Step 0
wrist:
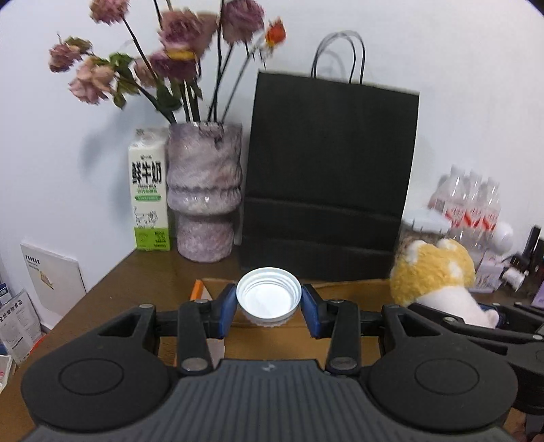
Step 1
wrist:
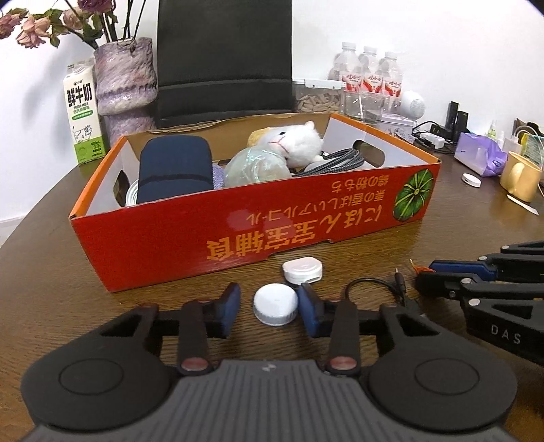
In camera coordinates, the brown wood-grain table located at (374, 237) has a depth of 226 mm.
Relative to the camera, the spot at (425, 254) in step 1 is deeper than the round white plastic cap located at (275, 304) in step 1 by 52 mm.
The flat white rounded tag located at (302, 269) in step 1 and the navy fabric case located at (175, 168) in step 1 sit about 139 mm from each other.
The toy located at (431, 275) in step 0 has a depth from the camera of 156 mm.
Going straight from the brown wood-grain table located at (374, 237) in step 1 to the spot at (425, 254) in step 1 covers 54 mm.
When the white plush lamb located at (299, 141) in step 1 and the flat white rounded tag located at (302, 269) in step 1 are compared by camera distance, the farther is the white plush lamb.
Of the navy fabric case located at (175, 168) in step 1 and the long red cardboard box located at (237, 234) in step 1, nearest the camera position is the long red cardboard box.
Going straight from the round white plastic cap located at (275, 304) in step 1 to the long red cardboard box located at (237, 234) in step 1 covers 54 mm.
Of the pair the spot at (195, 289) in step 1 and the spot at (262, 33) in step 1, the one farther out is the spot at (262, 33) in step 1.
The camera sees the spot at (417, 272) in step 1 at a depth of 173 mm.
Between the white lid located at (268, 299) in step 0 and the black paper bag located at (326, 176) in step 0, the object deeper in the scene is the black paper bag.
